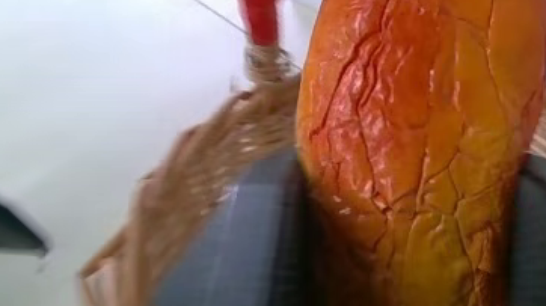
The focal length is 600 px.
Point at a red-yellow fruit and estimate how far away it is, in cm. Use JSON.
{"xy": [424, 76], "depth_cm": 8.1}
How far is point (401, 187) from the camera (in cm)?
7.9
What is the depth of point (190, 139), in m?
0.220
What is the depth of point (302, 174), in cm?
8.6
